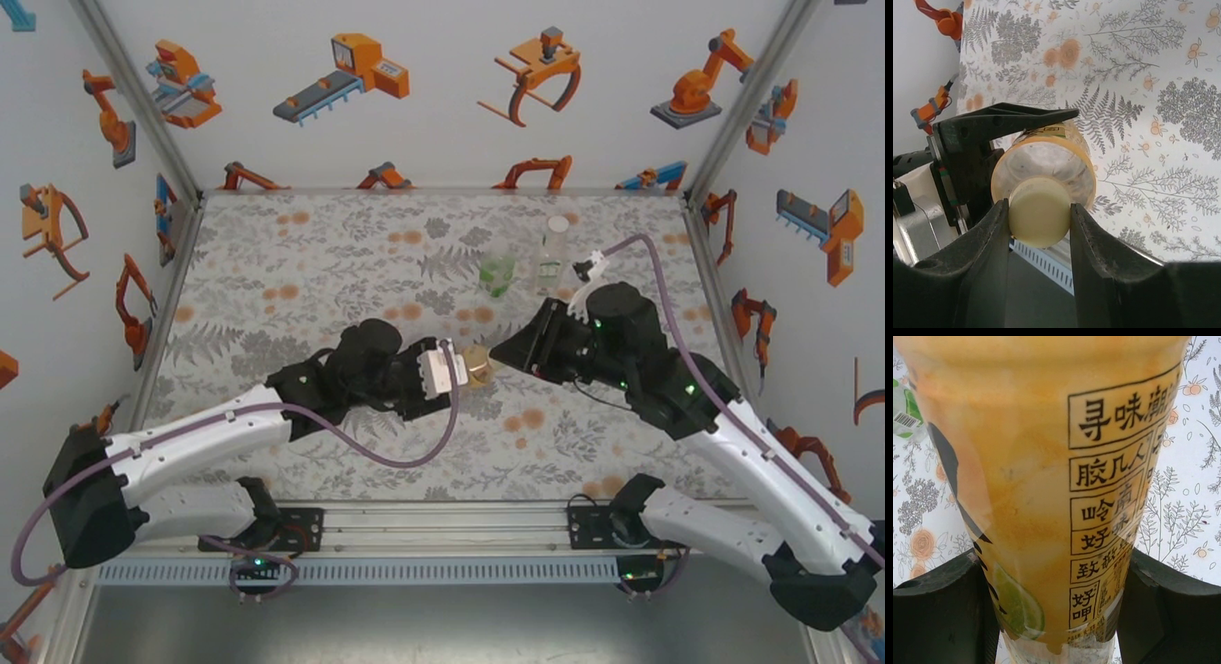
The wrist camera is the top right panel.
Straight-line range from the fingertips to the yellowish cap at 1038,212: 12mm.
